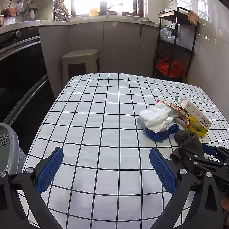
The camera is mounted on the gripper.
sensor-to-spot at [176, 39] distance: 51.4 centimetres
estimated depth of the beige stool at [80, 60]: 70.7 centimetres
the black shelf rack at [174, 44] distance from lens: 54.5 centimetres
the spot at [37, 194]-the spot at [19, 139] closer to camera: The spot at [37, 194]
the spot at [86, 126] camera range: 23.7 centimetres
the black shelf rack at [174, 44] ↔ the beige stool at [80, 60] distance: 69.3 centimetres
